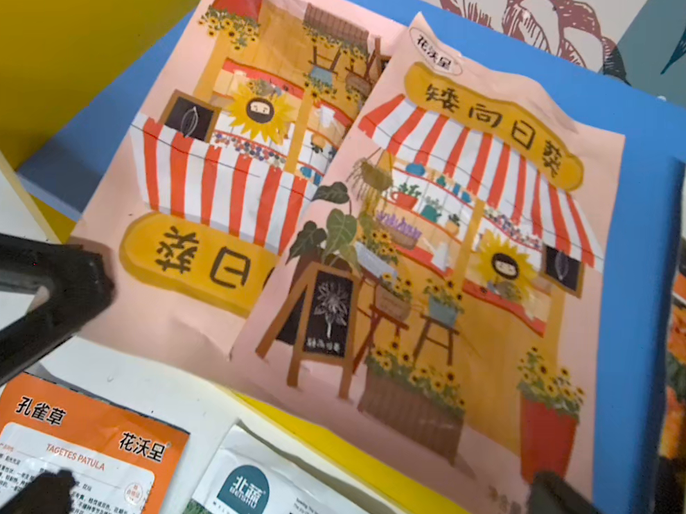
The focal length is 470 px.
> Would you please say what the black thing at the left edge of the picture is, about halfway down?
Part of the gripper
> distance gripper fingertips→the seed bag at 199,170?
9.9 centimetres
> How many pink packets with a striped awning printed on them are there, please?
Two
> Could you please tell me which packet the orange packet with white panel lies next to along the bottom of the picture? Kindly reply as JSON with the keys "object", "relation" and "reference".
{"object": "orange packet with white panel", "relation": "next to", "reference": "white packet with a dark teal logo"}
